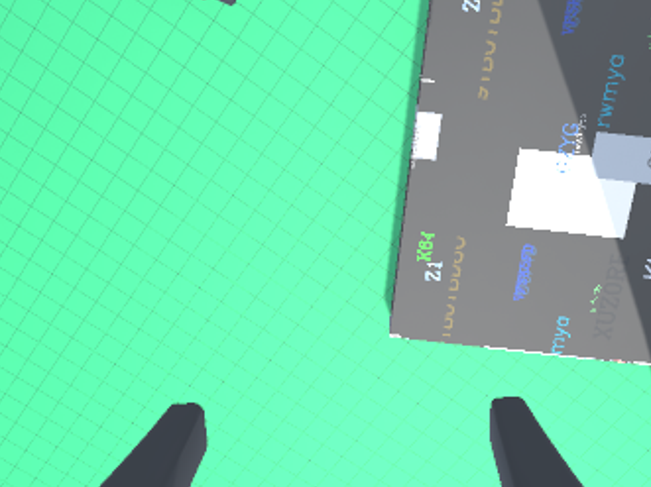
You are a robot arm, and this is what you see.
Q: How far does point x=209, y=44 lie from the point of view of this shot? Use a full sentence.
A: From the lens, point x=209, y=44 is about 23.3cm away.
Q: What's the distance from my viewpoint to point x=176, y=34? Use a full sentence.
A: In this image, the depth of point x=176, y=34 is roughly 23.3cm.
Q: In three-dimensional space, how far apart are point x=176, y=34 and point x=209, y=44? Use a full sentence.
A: The vector from point x=176, y=34 to point x=209, y=44 has a length of 1.3cm.
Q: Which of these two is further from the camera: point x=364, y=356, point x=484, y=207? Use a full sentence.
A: In this photo, of point x=364, y=356 and point x=484, y=207, the more distant one is point x=364, y=356.
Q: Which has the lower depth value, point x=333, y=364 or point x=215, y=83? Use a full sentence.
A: Looking at point x=333, y=364 and point x=215, y=83, the camera sits closer to point x=215, y=83.
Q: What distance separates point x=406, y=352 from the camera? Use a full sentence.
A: The distance from the camera to point x=406, y=352 is 27.3cm.
